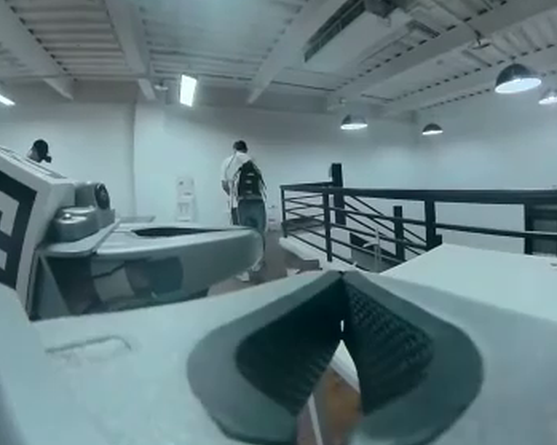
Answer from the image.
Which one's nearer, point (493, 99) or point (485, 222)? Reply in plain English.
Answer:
Point (493, 99) sits closer.
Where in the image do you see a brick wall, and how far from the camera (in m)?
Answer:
I can't spot any brick wall.
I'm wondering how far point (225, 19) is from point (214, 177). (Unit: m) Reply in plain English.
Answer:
It comes to 2.88 metres.
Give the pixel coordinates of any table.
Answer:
(511, 279)
